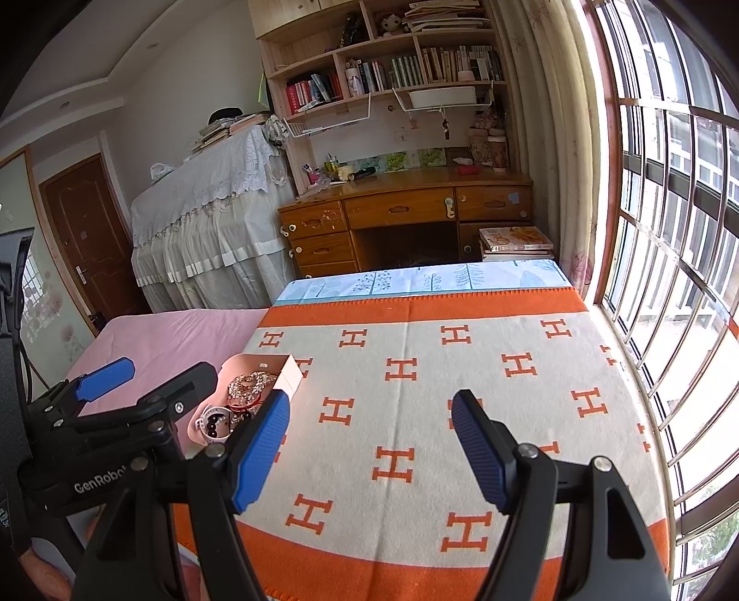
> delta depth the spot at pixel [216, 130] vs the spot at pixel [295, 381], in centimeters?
79.0 centimetres
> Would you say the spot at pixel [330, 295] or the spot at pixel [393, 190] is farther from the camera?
The spot at pixel [393, 190]
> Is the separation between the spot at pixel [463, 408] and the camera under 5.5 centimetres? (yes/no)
No
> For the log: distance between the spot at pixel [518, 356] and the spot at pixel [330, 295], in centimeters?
41.0 centimetres
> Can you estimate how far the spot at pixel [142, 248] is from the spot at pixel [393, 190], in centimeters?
194.3 centimetres
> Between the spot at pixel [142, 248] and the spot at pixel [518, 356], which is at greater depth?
The spot at pixel [142, 248]
